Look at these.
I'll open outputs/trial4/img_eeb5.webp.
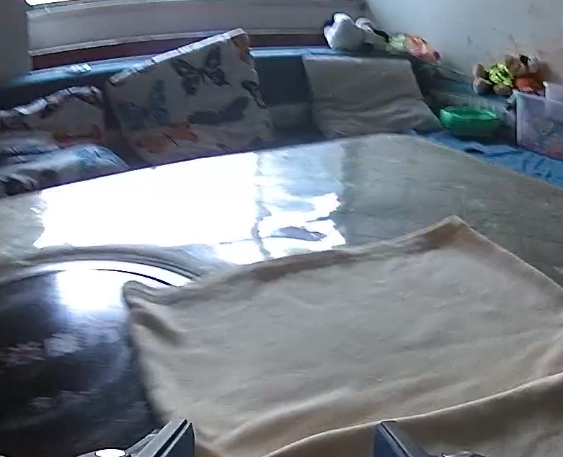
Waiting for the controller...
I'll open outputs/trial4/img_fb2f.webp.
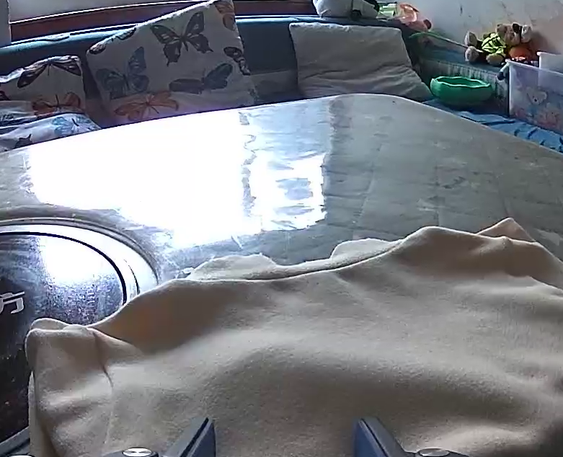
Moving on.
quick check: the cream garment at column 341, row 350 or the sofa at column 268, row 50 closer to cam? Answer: The cream garment.
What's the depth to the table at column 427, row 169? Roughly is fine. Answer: 0.47 metres from the camera.
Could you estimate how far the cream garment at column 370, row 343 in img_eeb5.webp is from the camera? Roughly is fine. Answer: 0.30 metres, roughly.
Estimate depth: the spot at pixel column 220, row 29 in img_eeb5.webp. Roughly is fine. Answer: That's 2.89 metres.
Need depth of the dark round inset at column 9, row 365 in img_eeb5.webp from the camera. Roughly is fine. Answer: 0.29 metres, roughly.
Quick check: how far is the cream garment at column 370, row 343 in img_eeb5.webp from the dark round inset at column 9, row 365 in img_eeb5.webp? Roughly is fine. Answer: About 0.22 metres.
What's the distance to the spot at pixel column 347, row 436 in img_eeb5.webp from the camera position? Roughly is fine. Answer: Roughly 0.20 metres from the viewpoint.
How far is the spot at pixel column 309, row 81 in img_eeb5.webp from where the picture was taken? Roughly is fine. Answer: 2.38 metres or so.
